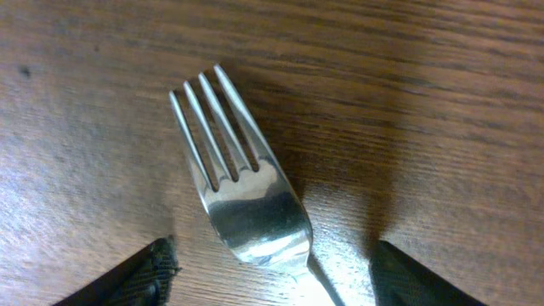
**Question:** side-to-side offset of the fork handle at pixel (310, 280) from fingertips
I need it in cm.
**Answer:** Maybe 1.6 cm to the right.

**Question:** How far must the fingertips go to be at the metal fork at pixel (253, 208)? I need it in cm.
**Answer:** About 2.2 cm from the metal fork at pixel (253, 208).

